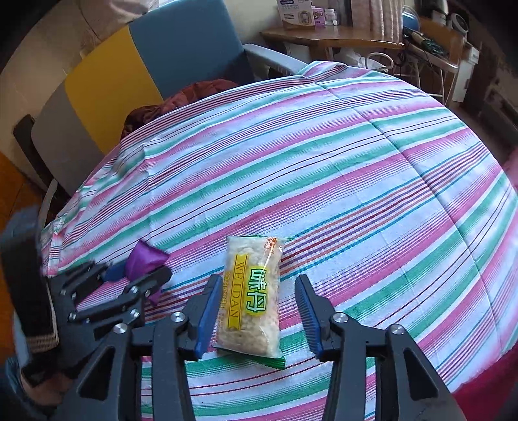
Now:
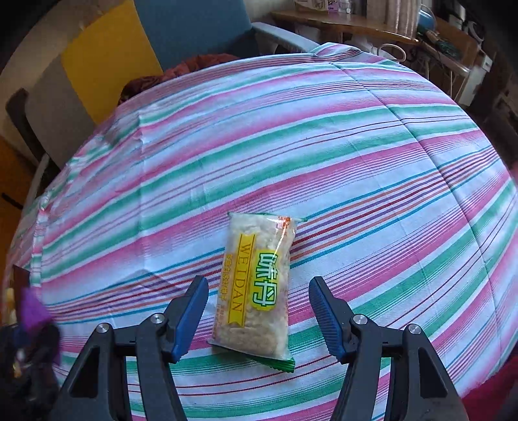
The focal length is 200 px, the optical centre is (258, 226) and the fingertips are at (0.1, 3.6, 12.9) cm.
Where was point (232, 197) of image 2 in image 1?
[230, 223]
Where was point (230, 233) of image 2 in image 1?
[228, 253]
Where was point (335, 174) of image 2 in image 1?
[319, 195]
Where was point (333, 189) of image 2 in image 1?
[318, 209]
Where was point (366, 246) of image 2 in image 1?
[349, 257]
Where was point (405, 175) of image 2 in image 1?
[386, 188]
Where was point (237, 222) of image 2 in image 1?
[233, 245]
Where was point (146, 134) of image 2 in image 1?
[152, 166]
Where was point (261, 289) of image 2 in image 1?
[253, 298]
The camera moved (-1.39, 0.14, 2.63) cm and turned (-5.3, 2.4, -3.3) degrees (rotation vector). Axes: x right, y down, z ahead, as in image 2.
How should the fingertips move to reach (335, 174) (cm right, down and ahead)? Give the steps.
Match in image 1: (319, 195)
Lens distortion: too large to triangulate
Depth ≈ 16.6 cm
Right of the camera ≈ 7.0 cm
Down from the camera ≈ -4.7 cm
From the fingertips = (right, down, depth) − fingertips = (7.0, -4.7, 16.6) − (0.1, 3.6, 12.9) = (6.9, -8.3, 3.7) cm
Between the fingers? no
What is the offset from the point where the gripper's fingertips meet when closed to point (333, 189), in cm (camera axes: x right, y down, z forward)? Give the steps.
Match in image 1: (318, 209)
Lens distortion: too large to triangulate
Depth ≈ 15.9 cm
Right of the camera ≈ 6.5 cm
Down from the camera ≈ -3.1 cm
From the fingertips = (right, down, depth) − fingertips = (6.5, -3.1, 15.9) − (0.1, 3.6, 12.9) = (6.4, -6.7, 3.0) cm
Between the fingers? no
